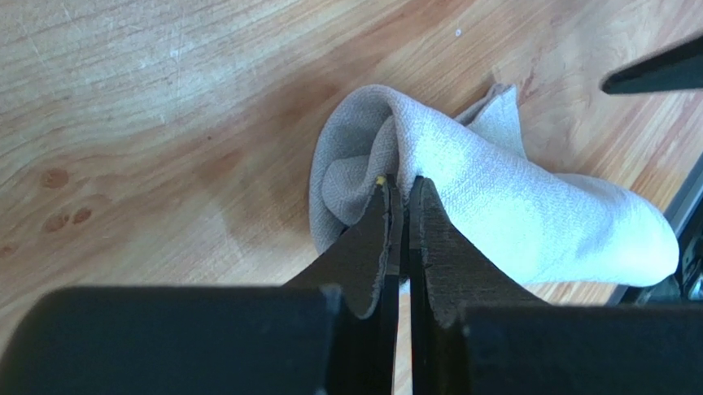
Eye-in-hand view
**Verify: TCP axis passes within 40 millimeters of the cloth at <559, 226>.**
nope

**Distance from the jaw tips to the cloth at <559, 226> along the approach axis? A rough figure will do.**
2 centimeters

